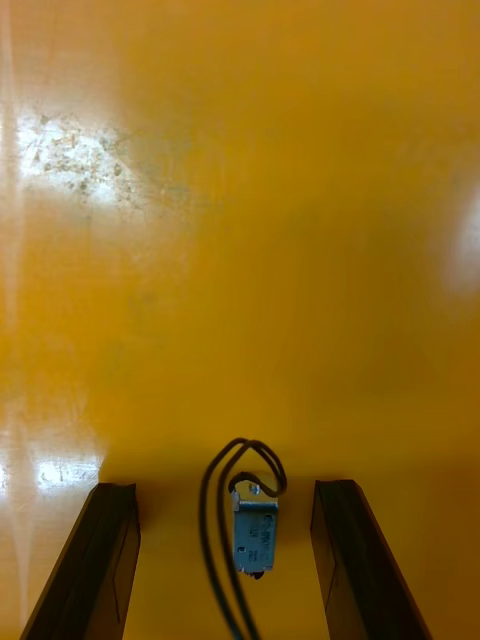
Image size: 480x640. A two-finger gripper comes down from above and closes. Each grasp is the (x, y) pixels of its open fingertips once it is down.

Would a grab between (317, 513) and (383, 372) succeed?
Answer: No

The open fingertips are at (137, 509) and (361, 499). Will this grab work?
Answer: Yes

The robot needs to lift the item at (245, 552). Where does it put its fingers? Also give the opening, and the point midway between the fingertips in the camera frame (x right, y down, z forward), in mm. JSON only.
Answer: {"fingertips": [[188, 523], [313, 517]], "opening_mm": 32, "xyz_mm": [5, 54, 101]}

